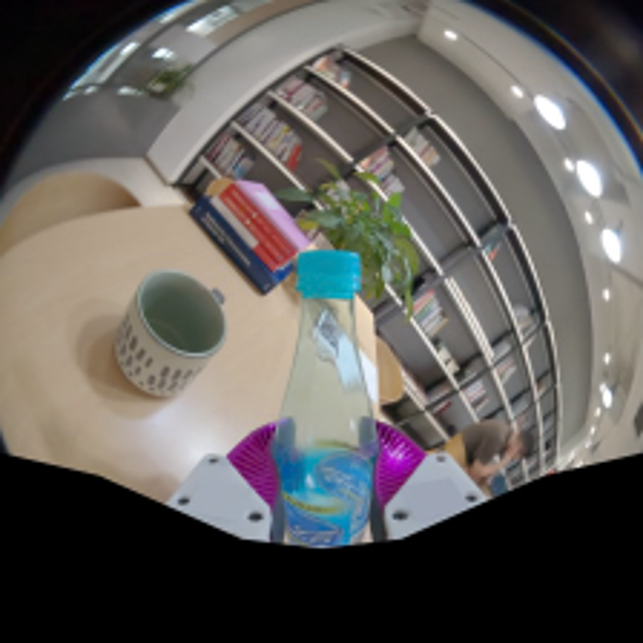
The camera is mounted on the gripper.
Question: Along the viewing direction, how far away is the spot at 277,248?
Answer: 47 cm or so.

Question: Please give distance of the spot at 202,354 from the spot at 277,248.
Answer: Around 34 cm.

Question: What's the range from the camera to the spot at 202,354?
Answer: About 18 cm.

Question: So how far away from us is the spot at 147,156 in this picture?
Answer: Somewhere near 157 cm.

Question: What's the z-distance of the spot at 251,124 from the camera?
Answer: Looks like 158 cm.

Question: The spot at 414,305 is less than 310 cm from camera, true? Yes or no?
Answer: Yes.

